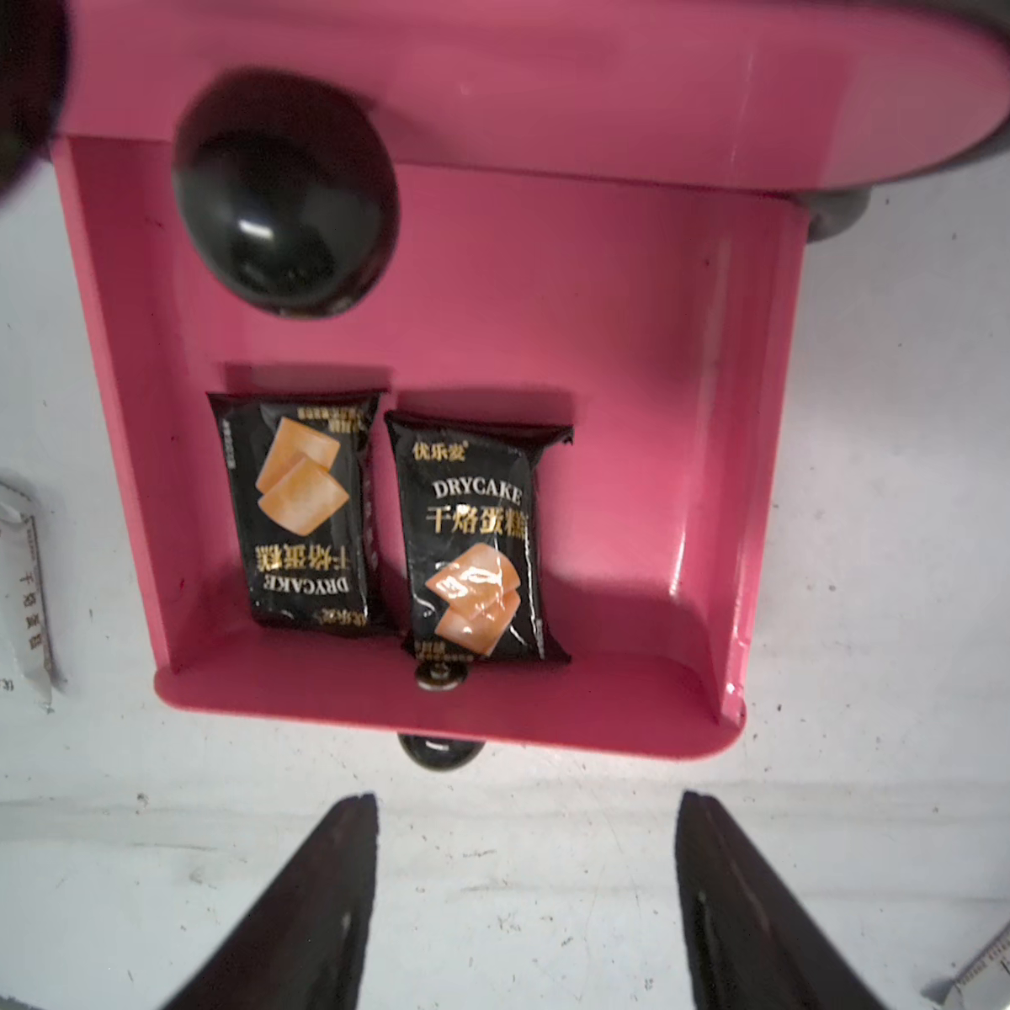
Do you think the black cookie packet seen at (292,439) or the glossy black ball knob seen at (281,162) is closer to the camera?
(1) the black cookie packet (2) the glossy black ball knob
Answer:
2
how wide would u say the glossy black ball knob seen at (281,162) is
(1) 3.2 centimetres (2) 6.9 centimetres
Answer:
1
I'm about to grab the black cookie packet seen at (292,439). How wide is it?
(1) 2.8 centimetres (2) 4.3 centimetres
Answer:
2
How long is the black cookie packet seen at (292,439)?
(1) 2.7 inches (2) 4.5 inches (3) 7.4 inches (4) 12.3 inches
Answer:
1
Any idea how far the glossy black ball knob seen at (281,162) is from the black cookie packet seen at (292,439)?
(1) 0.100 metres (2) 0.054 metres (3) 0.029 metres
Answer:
1
